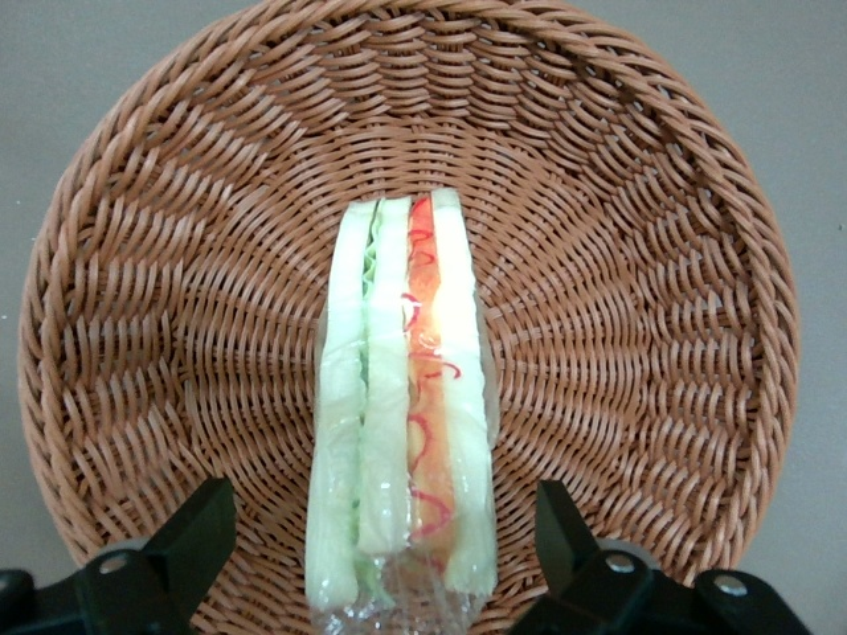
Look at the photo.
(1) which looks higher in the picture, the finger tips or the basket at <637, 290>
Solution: the basket at <637, 290>
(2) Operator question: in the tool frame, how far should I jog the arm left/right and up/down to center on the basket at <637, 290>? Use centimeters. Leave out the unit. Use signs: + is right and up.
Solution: [11.0, 5.5]
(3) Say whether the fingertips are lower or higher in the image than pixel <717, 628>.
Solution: higher
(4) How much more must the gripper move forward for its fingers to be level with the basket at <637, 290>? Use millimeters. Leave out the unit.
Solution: 83
